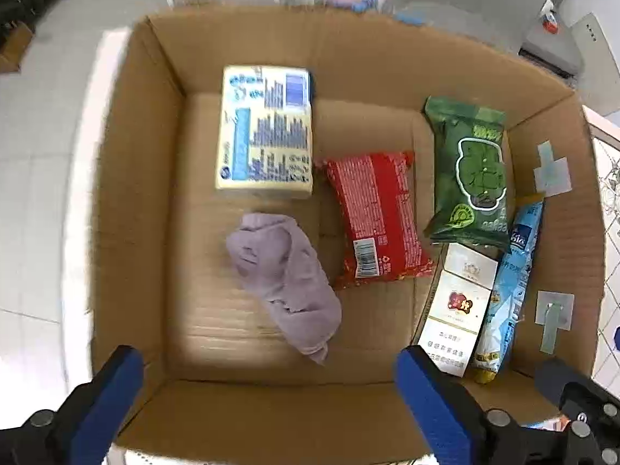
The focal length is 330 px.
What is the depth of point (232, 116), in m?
0.21
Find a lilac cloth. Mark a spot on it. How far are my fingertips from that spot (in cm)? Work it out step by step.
Where the fingertips would meet: pixel (267, 339), depth: about 13.1 cm
Lilac cloth: pixel (275, 262), depth: about 20.8 cm
Forward = object depth - fingertip depth = 20.8 - 13.1 = 7.7 cm
Right of the fingertips: about 0.5 cm
Down from the fingertips: about -2.9 cm
Distance = sqrt(forward^2 + right^2 + down^2) = sqrt(7.7^2 + 0.5^2 + (-2.9)^2) = 8.2 cm
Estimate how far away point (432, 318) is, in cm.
23.8
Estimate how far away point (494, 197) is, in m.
0.21
